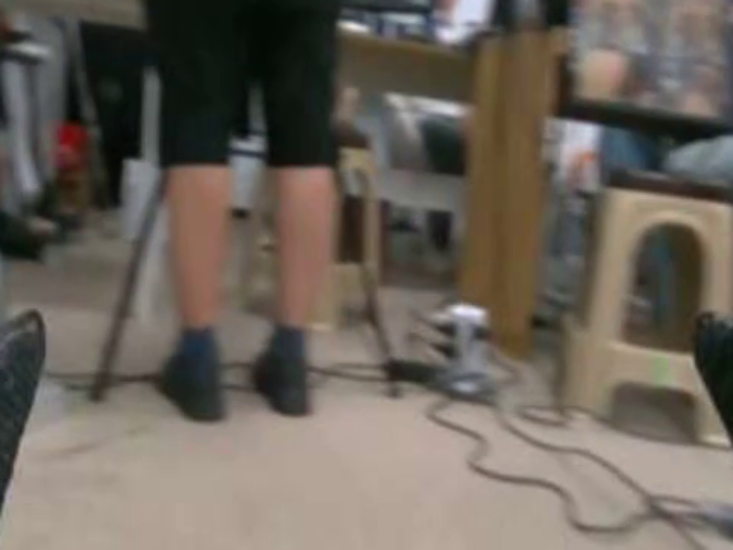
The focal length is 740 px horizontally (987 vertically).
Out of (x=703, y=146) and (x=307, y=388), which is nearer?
(x=307, y=388)

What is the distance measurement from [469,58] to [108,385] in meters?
1.310

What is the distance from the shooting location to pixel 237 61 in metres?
1.260

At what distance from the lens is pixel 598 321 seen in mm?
1596

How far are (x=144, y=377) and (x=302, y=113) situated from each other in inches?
19.17

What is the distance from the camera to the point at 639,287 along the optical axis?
1.758 metres

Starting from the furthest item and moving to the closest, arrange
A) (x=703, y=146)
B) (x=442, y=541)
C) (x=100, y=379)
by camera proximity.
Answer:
(x=703, y=146)
(x=100, y=379)
(x=442, y=541)

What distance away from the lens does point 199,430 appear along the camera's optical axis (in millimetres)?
1241

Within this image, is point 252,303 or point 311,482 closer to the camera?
point 311,482

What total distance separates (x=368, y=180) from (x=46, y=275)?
92.7cm

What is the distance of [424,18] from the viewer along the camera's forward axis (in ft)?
7.814

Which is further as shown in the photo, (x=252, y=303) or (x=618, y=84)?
(x=252, y=303)

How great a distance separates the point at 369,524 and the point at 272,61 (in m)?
0.637

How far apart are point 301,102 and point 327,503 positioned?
54.7 centimetres

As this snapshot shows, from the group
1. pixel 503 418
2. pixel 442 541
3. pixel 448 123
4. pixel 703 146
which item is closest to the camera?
pixel 442 541

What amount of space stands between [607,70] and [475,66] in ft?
1.792

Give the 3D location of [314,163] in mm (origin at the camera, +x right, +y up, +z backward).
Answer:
(-97, 152, -1357)

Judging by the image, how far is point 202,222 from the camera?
1257 mm

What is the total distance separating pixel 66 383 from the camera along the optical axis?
1257 millimetres

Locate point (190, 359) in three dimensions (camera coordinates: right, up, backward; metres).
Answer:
(-0.312, -0.112, -1.282)

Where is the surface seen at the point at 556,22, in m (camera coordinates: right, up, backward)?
(0.470, 0.473, -1.914)

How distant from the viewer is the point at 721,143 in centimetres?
181.4

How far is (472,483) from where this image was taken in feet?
3.993
